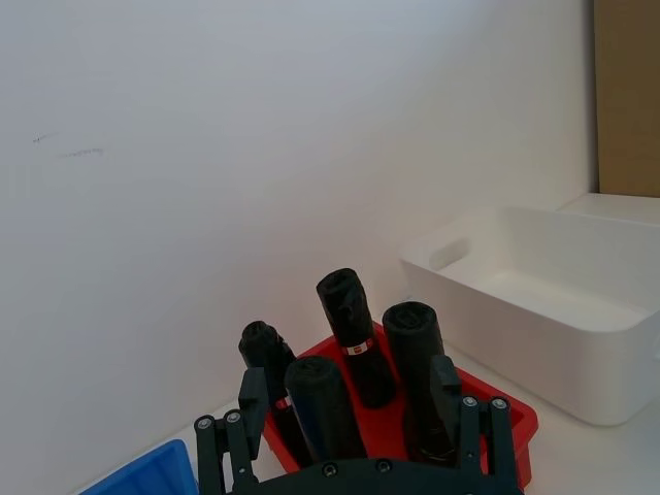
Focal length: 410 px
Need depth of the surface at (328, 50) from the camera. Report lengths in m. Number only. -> 0.52
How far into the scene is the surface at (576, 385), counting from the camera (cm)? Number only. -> 35
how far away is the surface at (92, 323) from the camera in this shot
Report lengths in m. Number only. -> 0.44
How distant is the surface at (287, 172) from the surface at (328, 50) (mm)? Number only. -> 167
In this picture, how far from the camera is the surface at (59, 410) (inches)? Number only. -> 17
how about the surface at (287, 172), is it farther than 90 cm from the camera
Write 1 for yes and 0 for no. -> 0
